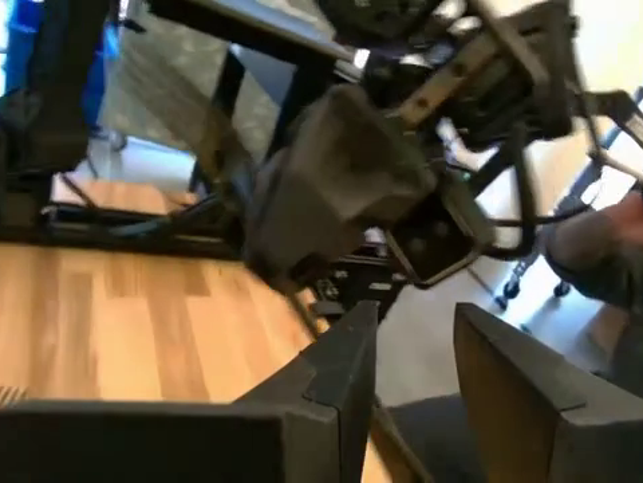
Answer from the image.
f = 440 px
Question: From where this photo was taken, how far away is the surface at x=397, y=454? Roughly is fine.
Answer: 18 inches

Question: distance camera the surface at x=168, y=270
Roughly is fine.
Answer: 23 inches

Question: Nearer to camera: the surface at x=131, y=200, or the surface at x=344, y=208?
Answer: the surface at x=344, y=208

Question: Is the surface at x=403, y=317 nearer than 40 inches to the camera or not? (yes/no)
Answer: no

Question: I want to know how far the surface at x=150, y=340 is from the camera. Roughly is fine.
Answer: 19 inches

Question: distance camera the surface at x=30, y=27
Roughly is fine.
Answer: 17 inches

